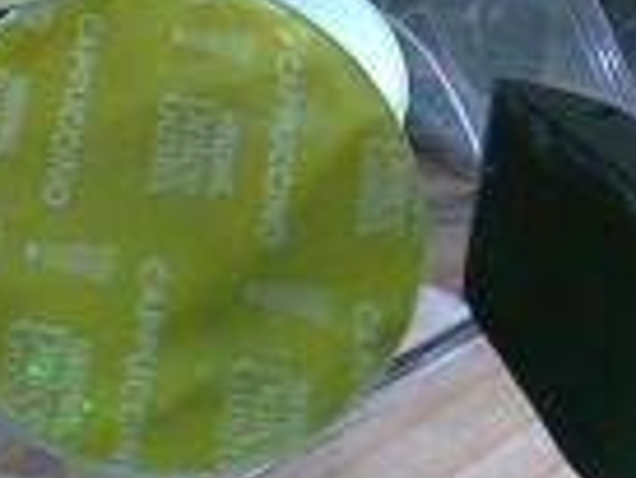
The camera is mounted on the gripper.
Locate the green-lidded coffee capsule and estimate the distance from the camera (m).
=> (164,225), 0.10 metres
